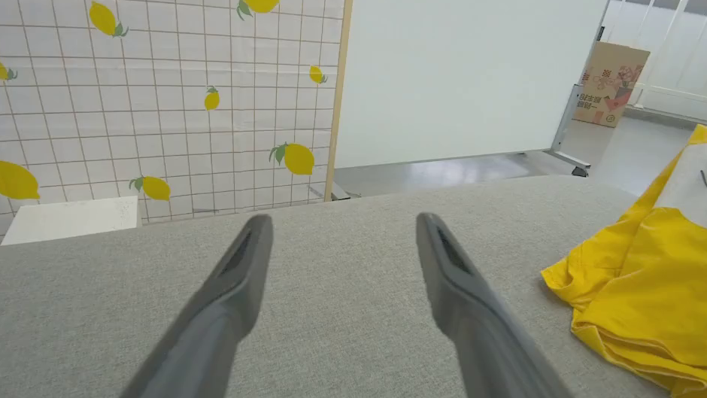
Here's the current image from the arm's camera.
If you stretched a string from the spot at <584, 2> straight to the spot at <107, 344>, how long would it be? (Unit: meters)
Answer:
Around 1.712 m.
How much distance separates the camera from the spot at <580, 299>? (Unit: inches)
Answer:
Around 12.2 in.
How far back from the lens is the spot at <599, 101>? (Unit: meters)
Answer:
Around 2.425 m.
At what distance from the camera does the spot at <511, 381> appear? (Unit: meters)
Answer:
Around 0.060 m.
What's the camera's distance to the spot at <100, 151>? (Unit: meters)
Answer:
Around 0.711 m.
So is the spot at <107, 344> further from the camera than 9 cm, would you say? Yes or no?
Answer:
Yes.
